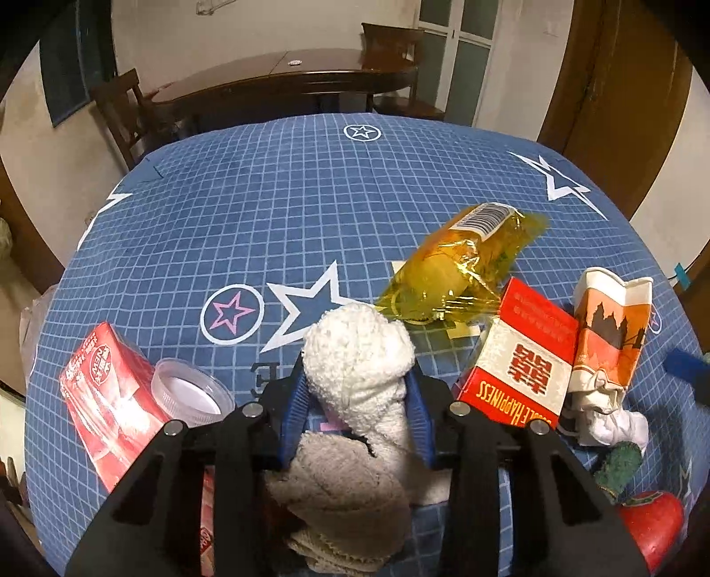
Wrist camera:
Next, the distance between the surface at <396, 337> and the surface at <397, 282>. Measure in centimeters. about 5.4 cm
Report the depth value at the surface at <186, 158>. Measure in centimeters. about 25.3 cm
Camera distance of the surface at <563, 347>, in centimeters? about 11.3 cm
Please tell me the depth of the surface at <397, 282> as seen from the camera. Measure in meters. about 0.150 m
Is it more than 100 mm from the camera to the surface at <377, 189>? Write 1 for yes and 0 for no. 1
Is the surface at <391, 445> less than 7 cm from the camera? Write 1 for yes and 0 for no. 0
